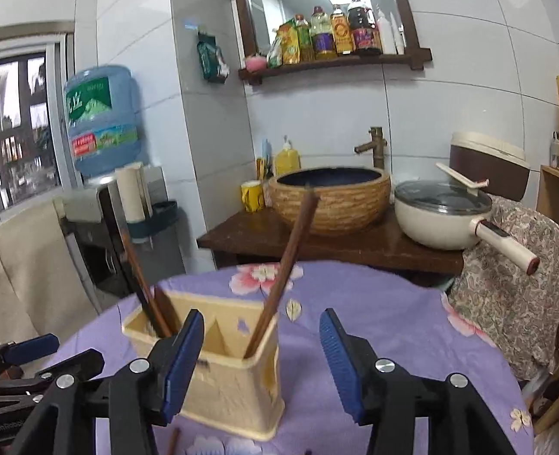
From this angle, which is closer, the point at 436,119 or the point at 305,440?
the point at 305,440

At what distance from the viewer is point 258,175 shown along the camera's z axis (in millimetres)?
1130

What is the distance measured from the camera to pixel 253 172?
1.177 metres

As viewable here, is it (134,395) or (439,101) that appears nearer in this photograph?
(134,395)

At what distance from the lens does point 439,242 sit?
1.823 feet

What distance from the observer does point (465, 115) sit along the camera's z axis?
758 mm

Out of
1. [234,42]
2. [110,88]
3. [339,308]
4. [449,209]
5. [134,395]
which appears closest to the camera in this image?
[134,395]

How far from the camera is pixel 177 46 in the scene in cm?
69.1

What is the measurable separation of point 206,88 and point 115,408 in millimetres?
995

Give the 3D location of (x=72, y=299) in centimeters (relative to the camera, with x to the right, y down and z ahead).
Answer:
(-85.5, 28.6, 82.8)

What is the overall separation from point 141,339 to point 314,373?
0.230 meters

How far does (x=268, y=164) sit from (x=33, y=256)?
104.4cm

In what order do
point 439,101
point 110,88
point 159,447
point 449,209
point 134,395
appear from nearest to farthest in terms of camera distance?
point 134,395 < point 159,447 < point 449,209 < point 110,88 < point 439,101

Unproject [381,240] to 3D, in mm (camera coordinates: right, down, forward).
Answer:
(277, 31, 682)

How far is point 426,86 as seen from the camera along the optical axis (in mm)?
787

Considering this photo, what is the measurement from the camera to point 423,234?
57.7 cm

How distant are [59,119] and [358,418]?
1260 mm

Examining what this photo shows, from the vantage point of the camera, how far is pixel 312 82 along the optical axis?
961 millimetres

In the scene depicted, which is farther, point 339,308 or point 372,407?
point 339,308

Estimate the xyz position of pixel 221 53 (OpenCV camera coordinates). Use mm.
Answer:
(-204, -654, 826)

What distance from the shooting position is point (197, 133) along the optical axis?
0.839 m

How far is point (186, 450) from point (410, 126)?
43.46 inches

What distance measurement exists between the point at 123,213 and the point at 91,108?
377 mm
